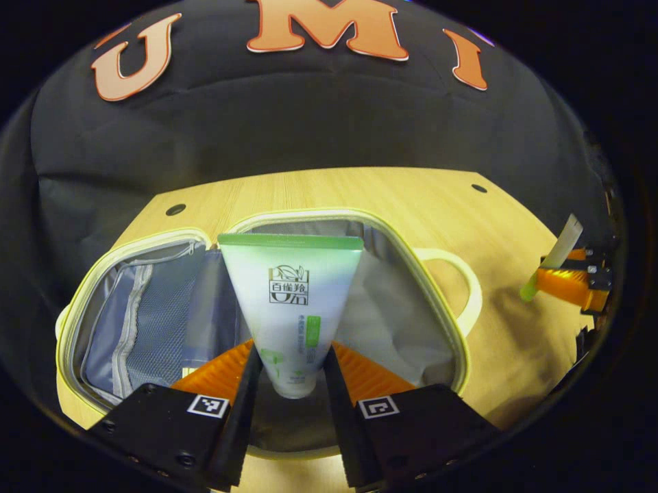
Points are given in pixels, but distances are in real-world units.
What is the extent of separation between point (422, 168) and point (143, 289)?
2.494 feet

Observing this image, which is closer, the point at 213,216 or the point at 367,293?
the point at 367,293

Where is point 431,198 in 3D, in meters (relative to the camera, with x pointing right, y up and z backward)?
(0.246, 0.126, -0.469)

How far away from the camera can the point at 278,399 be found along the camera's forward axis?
0.139 metres

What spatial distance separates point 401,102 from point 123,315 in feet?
2.434

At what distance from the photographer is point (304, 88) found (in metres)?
0.373

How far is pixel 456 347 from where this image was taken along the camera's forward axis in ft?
0.481

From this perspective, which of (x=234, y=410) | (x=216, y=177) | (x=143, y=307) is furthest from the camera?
(x=216, y=177)

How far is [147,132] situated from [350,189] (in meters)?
0.565

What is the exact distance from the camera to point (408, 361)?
176 mm

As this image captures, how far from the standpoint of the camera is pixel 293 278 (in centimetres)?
7.7

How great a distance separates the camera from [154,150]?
15.59 inches

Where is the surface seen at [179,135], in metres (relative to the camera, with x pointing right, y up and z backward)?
(-0.362, 0.329, -0.393)

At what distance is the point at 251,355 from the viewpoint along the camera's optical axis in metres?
0.107

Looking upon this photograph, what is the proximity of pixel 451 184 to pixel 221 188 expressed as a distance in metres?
0.637

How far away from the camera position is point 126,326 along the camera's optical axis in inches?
6.38

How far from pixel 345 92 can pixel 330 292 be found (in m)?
0.534

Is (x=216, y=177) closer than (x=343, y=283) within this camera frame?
No

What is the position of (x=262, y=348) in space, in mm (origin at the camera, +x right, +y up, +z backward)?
(-32, -60, -98)

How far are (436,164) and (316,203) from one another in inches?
17.87

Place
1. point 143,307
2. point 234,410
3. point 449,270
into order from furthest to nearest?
point 449,270 > point 143,307 > point 234,410

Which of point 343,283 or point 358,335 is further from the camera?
point 358,335

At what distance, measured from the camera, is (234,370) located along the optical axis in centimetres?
8.8
